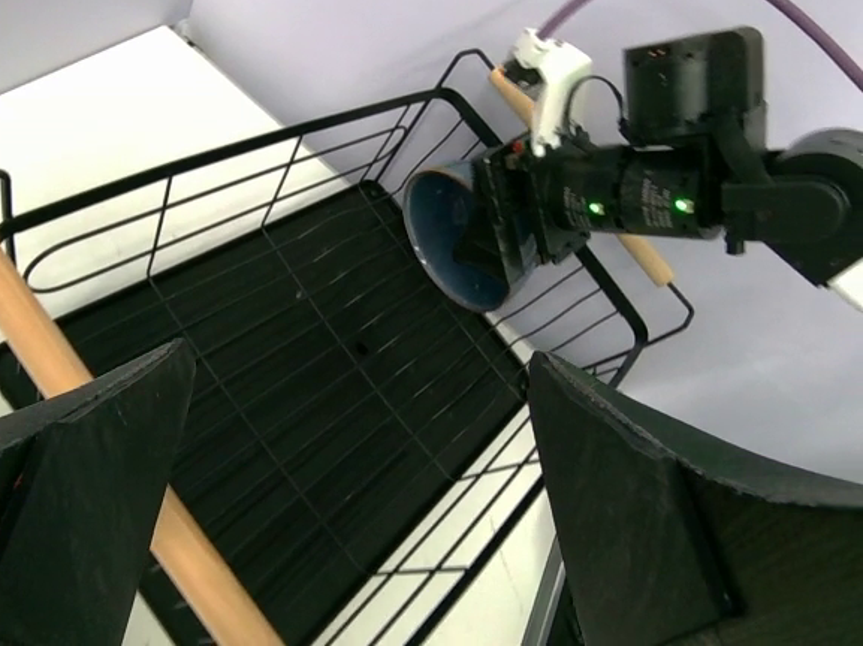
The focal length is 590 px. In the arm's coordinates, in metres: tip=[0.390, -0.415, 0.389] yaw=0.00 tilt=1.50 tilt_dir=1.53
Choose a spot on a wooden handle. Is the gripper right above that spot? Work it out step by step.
Wooden handle: at (183, 549)
Where the gripper would land: (141, 566)
Error right in the image ≈ -0.011 m (measured parallel to the ground, though from here the point appears right of the landing spot)
Error up in the image ≈ -0.024 m (measured parallel to the ground, though from here the point appears above the landing spot)
Image right, in the arm's axes = (cos(yaw), sin(yaw)) = (cos(0.00), sin(0.00)) = (1.000, 0.000)
Image up, in the arm's axes = (-sin(yaw), cos(yaw)) = (0.000, 1.000)
Move = error right * image right + error up * image up = -0.011 * (1.000, 0.000) + (-0.024) * (0.000, 1.000) = (-0.011, -0.024) m
New position = tip + move = (0.390, -0.415) + (-0.011, -0.024) = (0.379, -0.439) m
Length of the move = sqrt((-0.011)^2 + (-0.024)^2) = 0.026 m
Lined up (within 0.02 m)? 0.026 >= 0.02, so no
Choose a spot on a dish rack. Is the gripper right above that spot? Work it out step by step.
Dish rack: at (356, 467)
Where the gripper would land: (141, 566)
Error right in the image ≈ 0.155 m
Error up in the image ≈ 0.091 m
Image right, in the arm's axes = (cos(yaw), sin(yaw)) = (cos(0.00), sin(0.00)) = (1.000, 0.000)
Image up, in the arm's axes = (-sin(yaw), cos(yaw)) = (0.000, 1.000)
Move = error right * image right + error up * image up = 0.155 * (1.000, 0.000) + 0.091 * (0.000, 1.000) = (0.155, 0.091) m
New position = tip + move = (0.390, -0.415) + (0.155, 0.091) = (0.545, -0.324) m
Length of the move = sqrt(0.155^2 + 0.091^2) = 0.180 m
Lined up (within 0.02 m)? 0.180 >= 0.02, so no
